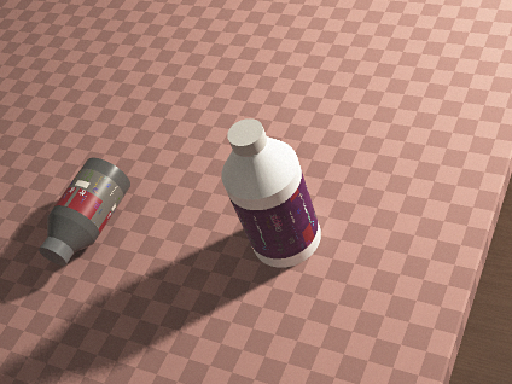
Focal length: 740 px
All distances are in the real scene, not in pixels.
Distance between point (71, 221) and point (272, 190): 229 millimeters
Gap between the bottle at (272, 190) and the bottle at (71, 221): 149 millimeters
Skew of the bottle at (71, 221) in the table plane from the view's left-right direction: 65°
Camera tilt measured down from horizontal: 48°
